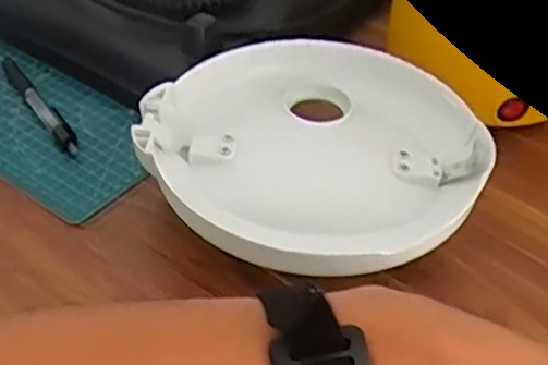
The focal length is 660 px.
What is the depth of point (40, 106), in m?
0.502
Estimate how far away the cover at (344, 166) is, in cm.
43.2
